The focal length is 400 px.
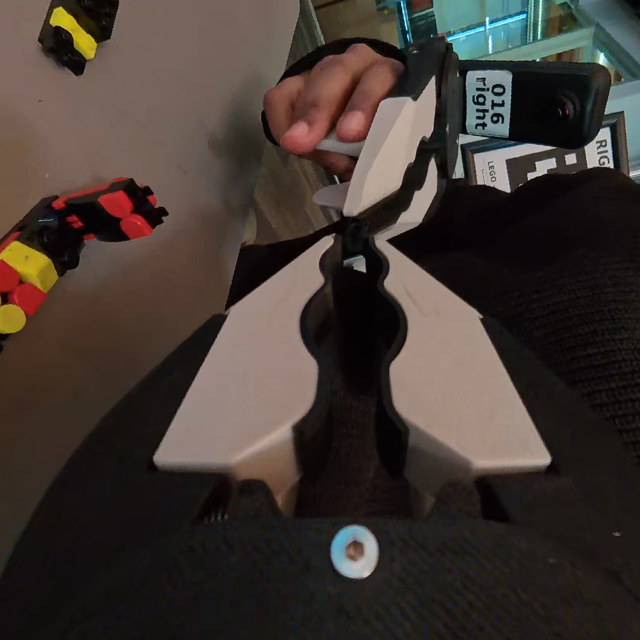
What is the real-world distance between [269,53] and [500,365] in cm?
39.8

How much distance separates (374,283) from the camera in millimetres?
128

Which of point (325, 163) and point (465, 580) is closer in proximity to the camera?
point (465, 580)

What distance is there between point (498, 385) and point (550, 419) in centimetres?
1.0

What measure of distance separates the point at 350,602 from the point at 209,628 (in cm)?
1.5

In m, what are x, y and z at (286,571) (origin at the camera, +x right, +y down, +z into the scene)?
(-0.003, 0.030, 0.053)

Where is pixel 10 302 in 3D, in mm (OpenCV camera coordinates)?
(-85, -6, 124)

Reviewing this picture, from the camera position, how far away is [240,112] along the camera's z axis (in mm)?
292

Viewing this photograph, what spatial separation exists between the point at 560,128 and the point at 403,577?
0.250 m

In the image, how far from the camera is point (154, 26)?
0.689 ft

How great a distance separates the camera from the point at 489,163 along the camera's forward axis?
2.557 feet

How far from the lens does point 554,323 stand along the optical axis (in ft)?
0.698

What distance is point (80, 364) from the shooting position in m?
0.153

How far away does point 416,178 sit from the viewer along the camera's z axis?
19.7 cm

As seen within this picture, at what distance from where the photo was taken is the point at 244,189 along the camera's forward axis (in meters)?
0.284
